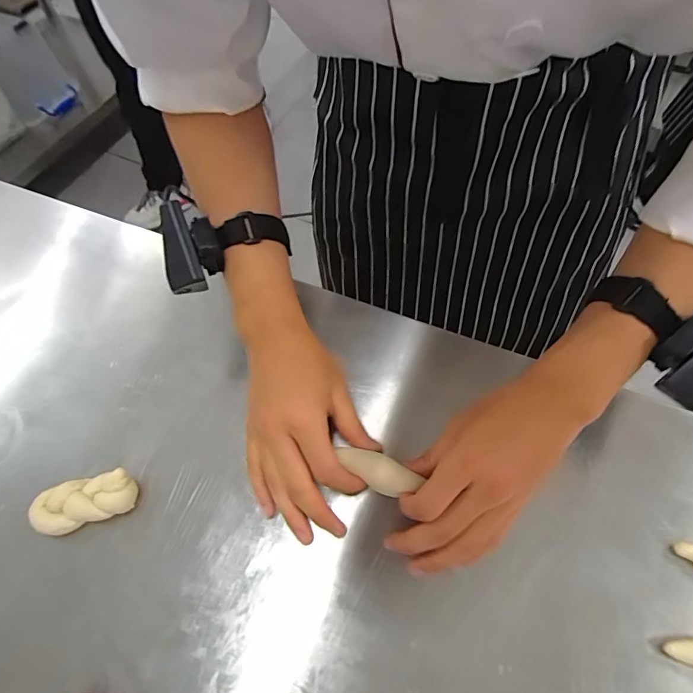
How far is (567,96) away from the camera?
435 millimetres

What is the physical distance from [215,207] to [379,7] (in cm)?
18.8

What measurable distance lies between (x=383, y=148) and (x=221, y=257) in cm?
24.4

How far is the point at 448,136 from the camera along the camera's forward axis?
0.47 metres

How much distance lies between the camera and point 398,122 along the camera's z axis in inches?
18.65

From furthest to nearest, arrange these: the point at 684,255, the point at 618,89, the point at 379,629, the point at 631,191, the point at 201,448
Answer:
1. the point at 631,191
2. the point at 618,89
3. the point at 201,448
4. the point at 379,629
5. the point at 684,255

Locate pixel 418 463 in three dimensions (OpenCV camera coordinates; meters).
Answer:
(0.058, 0.094, 0.344)

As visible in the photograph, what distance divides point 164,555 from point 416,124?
0.47 meters

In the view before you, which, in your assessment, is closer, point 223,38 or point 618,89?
point 223,38

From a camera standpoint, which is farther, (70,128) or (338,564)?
(70,128)

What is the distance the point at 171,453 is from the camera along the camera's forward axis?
0.38m

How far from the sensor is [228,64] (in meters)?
0.36

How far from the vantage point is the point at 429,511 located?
0.29 m

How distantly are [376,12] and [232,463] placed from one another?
0.34m

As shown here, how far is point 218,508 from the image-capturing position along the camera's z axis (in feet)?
1.17

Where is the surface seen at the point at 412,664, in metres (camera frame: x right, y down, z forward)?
(0.048, 0.232, 0.309)

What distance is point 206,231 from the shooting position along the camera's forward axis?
0.37 m

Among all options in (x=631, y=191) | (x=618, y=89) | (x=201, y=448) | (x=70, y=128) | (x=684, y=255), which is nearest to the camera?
(x=684, y=255)

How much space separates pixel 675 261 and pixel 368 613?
34.1 cm

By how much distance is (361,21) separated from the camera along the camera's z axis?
0.29m

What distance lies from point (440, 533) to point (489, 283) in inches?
17.35

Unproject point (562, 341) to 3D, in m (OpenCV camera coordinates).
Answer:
(0.160, -0.003, 0.319)
